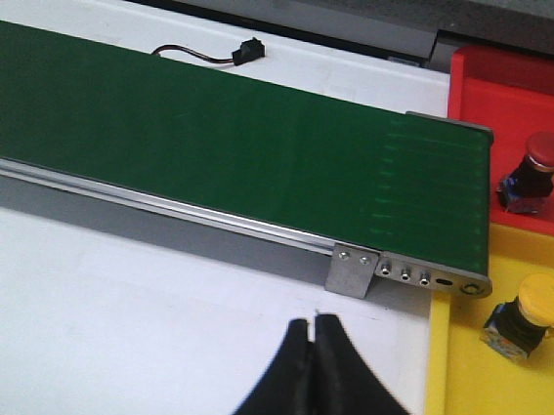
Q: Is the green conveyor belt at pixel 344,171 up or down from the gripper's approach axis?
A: Down.
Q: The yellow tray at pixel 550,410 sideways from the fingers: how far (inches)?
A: 6.7 inches right.
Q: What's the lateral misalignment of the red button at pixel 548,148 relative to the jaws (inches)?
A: 7.5 inches right.
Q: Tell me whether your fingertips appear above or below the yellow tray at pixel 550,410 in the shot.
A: Above.
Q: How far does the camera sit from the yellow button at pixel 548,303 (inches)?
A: 12.5 inches.
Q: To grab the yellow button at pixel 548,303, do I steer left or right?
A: Right.
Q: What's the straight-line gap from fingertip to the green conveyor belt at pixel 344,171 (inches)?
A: 10.8 inches.
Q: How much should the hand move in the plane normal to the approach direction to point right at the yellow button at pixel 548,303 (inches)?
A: 6.0 inches right / 3.5 inches down.
